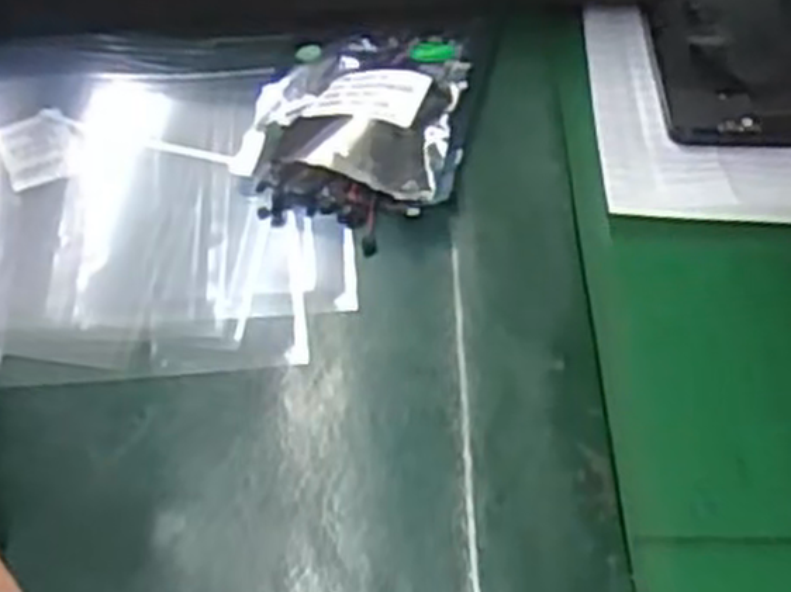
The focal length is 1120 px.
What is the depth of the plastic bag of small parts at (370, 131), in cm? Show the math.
Endpoints: (238, 147), (465, 147)
Actual size ≈ 7.8 cm
Apparent size = 465 − 238 = 227 px
Distance from the camera = focal length × actual size / apparent size = 1120 × 7.8 / 227 = 38.5 cm
